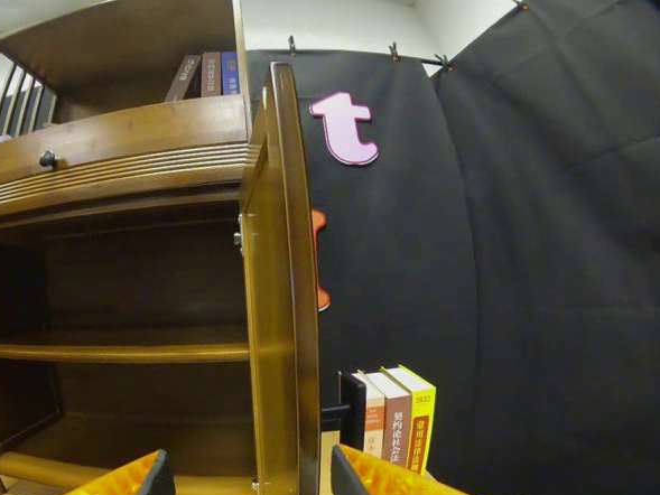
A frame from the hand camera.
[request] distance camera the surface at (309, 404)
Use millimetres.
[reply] 146 mm.
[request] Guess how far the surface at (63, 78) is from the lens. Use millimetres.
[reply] 726 mm.
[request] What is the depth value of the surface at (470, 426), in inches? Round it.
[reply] 39 in.
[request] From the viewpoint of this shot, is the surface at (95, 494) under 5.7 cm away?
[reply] No.
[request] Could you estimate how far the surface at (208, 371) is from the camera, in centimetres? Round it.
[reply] 78 cm.
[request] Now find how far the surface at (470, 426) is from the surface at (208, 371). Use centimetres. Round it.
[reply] 86 cm.
